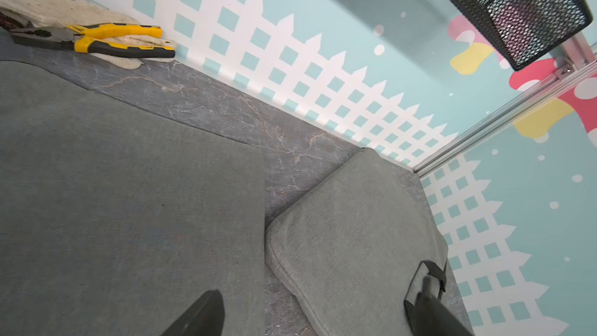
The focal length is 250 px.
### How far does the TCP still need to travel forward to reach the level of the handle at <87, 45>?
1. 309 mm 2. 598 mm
1. 309 mm

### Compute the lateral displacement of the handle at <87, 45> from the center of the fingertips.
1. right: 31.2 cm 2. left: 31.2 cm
2. left: 31.2 cm

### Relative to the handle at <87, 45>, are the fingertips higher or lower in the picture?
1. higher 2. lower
2. lower

